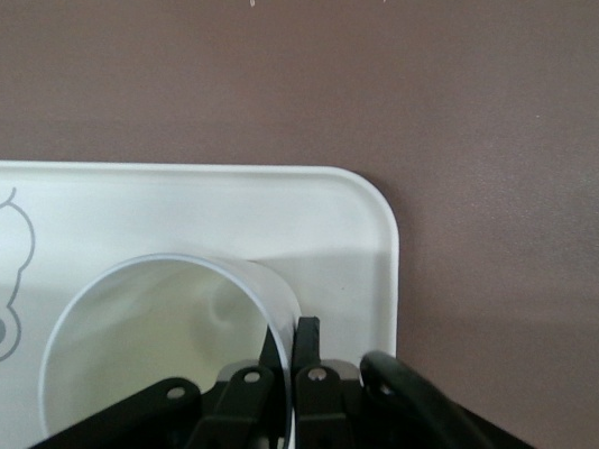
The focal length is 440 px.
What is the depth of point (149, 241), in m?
0.213
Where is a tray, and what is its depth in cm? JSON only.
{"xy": [44, 223], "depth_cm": 22.2}
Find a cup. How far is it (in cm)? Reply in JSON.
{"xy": [160, 317], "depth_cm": 18.6}
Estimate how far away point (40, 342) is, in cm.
21.9
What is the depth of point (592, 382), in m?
0.187
